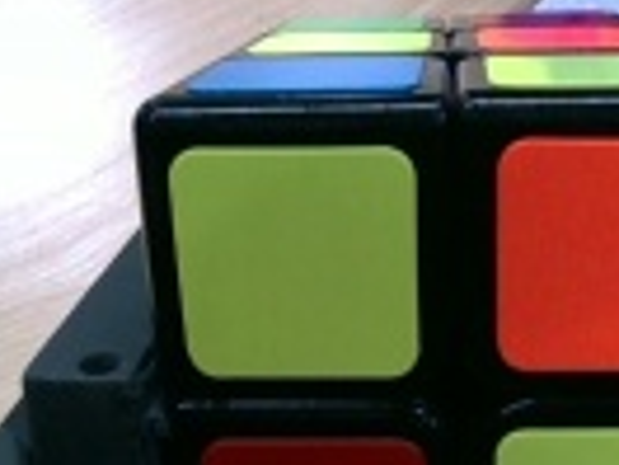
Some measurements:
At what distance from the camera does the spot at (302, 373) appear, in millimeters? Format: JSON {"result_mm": 72}
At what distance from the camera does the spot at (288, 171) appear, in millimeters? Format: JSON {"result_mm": 68}
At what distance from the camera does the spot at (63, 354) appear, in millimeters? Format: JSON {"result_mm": 79}
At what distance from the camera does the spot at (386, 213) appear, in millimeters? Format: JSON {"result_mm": 67}
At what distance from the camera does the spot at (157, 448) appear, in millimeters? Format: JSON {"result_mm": 75}
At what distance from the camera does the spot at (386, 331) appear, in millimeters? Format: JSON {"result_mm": 69}
